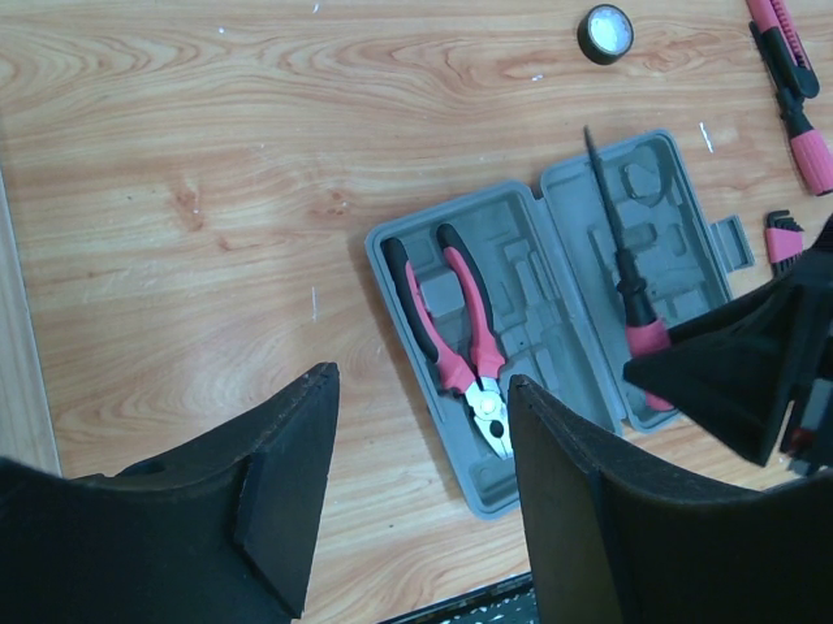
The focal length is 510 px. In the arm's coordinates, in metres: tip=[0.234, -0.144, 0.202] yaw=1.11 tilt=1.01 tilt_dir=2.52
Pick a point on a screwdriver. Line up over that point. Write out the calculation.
Screwdriver: pixel (646, 332)
Spot straight below the gripper: (352, 376)
Error right in the image: about 0.146 m
Error up in the image: about 0.028 m
Image right, in the arm's axes = (cos(yaw), sin(yaw)) = (cos(1.11), sin(1.11)) = (0.445, 0.896)
Image up, in the arm's axes = (-sin(yaw), cos(yaw)) = (-0.896, 0.445)
Move = error right * image right + error up * image up = 0.146 * (0.445, 0.896) + 0.028 * (-0.896, 0.445) = (0.040, 0.143) m
Goal = tip + move = (0.234, -0.144) + (0.040, 0.143) = (0.274, -0.001) m
Length of the move = sqrt(0.040^2 + 0.143^2) = 0.148 m
Lined up already (within 0.02 m)? 0.148 >= 0.02, so no
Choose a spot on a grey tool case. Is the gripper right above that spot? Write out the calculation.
Grey tool case: pixel (542, 252)
Spot straight below the gripper: (352, 376)
Error right in the image: about 0.123 m
Error up in the image: about 0.087 m
Image right, in the arm's axes = (cos(yaw), sin(yaw)) = (cos(1.11), sin(1.11)) = (0.445, 0.896)
Image up, in the arm's axes = (-sin(yaw), cos(yaw)) = (-0.896, 0.445)
Move = error right * image right + error up * image up = 0.123 * (0.445, 0.896) + 0.087 * (-0.896, 0.445) = (-0.023, 0.149) m
Goal = tip + move = (0.234, -0.144) + (-0.023, 0.149) = (0.211, 0.005) m
Length of the move = sqrt((-0.023)^2 + 0.149^2) = 0.151 m
Lined up (within 0.02 m)? 0.151 >= 0.02, so no
